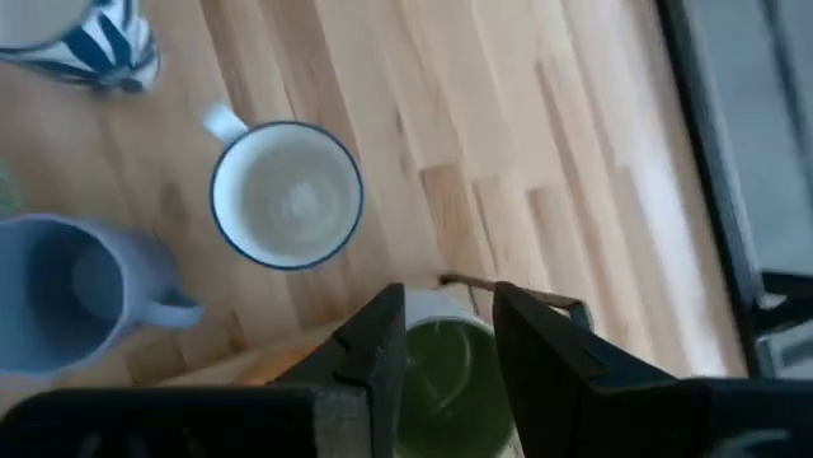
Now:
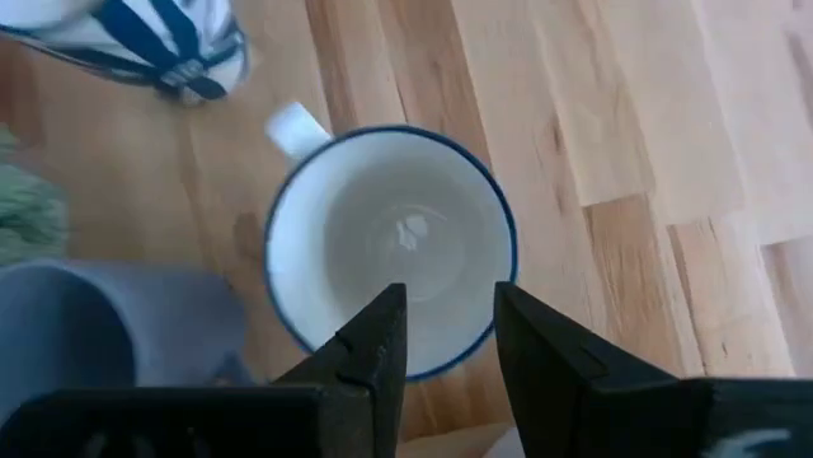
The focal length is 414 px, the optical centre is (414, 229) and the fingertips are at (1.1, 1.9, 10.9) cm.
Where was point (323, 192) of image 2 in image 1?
[240, 168]
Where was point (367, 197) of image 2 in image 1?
[272, 167]
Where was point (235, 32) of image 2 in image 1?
[153, 43]
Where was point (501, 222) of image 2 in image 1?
[356, 188]
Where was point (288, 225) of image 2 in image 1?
[222, 192]
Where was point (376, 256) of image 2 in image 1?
[279, 205]
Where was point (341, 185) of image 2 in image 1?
[252, 162]
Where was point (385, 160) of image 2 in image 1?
[283, 145]
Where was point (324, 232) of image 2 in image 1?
[242, 195]
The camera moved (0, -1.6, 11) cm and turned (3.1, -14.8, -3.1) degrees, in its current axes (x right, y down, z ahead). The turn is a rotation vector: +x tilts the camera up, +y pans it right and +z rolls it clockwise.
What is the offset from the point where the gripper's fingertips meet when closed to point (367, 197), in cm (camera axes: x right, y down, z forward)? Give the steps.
In image 1: (272, 167)
Lens distortion: small
Without the rotation = (272, 167) rotated by (-3.1, 14.8, 3.1) degrees = (387, 188)
Disparity in x = 387 − 367 = 20 px
Pixels from centre = 387 − 414 = -27 px
Depth = (focal length × move right − pixels from centre × move ahead) / disparity = (414 × 0 − (-27) × 11) / 20 = (0 − (-297)) / 20 = 297 / 20 = 14.8 cm
Right of the camera = (x − centre x) × depth / focal length = (367 − 414) × 14.8 / 414 = -1.7 cm
Down from the camera = (y − centre y) × depth / focal length = (197 − 229) × 14.8 / 414 = -1.1 cm
Offset = (right, down, depth) − fingertips = (-1.7, -1.1, 14.8) − (1.1, 1.9, 10.9) = (-2.8, -3.0, 3.9) cm
Between the fingers? no
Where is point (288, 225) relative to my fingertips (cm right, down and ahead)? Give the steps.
In image 1: (222, 192)
Lens distortion: small
Without the rotation = (222, 192) rotated by (-3.1, 14.8, 3.1) degrees = (342, 210)
Disparity in x = 342 − 288 = 54 px
Pixels from centre = 342 − 414 = -72 px
Depth = (focal length × move right − pixels from centre × move ahead) / disparity = (414 × 0 − (-72) × 11) / 54 = (0 − (-792)) / 54 = 792 / 54 = 14.7 cm
Right of the camera = (x − centre x) × depth / focal length = (288 − 414) × 14.7 / 414 = -4.5 cm
Down from the camera = (y − centre y) × depth / focal length = (225 − 229) × 14.7 / 414 = -0.1 cm
Offset = (right, down, depth) − fingertips = (-4.5, -0.1, 14.7) − (1.1, 1.9, 10.9) = (-5.6, -2.0, 3.8) cm
Between the fingers? no
